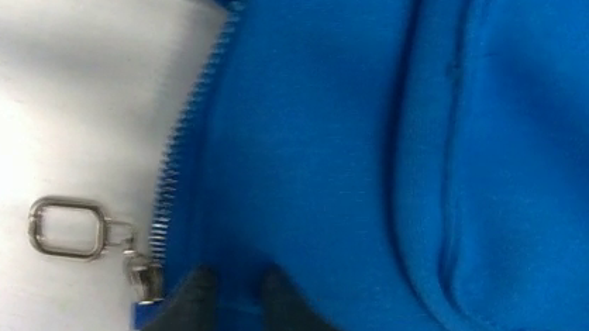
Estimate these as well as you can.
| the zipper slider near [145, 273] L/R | Left. |
